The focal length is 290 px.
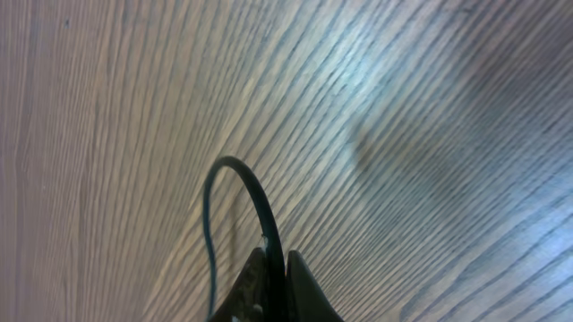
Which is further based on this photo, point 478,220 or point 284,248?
point 284,248

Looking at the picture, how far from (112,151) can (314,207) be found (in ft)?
0.621

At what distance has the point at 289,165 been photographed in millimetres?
190

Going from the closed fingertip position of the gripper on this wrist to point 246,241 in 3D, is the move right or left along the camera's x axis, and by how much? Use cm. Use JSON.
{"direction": "left", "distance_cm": 2.9}

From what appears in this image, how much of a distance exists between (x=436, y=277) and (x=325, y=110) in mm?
120

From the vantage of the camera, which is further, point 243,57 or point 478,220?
point 243,57

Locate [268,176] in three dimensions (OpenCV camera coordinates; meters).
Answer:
(-0.011, 0.012, 0.199)

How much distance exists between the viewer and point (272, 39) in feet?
0.557

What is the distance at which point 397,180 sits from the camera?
16.5cm

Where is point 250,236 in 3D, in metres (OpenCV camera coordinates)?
(-0.026, 0.059, 0.221)

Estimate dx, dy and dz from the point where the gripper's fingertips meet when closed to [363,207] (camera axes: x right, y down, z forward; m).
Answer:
(0.049, -0.005, 0.083)

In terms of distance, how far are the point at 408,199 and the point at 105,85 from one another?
24.4cm

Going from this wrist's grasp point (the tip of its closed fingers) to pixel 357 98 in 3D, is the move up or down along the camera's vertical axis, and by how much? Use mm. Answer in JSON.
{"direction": "up", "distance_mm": 68}

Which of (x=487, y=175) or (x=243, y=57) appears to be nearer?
(x=487, y=175)

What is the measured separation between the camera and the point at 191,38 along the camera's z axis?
19.1 cm

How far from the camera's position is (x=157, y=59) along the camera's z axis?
0.207 m

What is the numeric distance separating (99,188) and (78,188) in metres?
0.035

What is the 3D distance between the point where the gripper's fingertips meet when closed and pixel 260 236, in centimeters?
12.5

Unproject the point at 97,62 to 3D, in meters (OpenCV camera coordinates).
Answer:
(-0.151, -0.078, 0.232)

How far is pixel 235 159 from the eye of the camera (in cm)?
20.5

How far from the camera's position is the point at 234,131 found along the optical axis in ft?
0.653

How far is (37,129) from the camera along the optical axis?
295mm

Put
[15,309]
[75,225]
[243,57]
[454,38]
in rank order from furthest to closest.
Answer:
1. [15,309]
2. [75,225]
3. [243,57]
4. [454,38]

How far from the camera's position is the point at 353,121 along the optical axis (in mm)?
165

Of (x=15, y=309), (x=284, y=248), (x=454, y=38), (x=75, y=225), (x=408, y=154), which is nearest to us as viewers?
(x=454, y=38)

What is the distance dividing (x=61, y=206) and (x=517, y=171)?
0.406m
